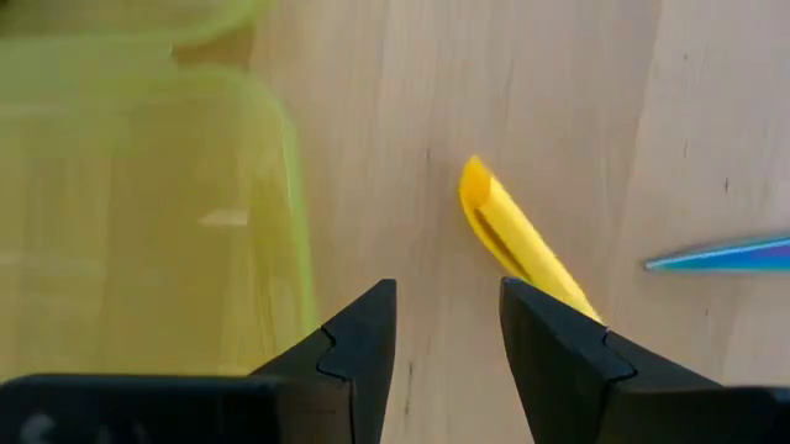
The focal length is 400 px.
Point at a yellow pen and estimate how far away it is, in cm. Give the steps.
Location: (519, 237)
Edge pixels: (502, 266), (540, 237)
Size in the image = √((540 − 502)² + (266 − 237)²) = 48 px
Physical size ≈ 1.7 cm
Depth = focal length × physical size / size in the image = 400 × 1.7 / 48 = 14.2 cm
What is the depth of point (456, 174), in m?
0.149
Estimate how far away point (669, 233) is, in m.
0.149
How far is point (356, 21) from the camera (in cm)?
14.5
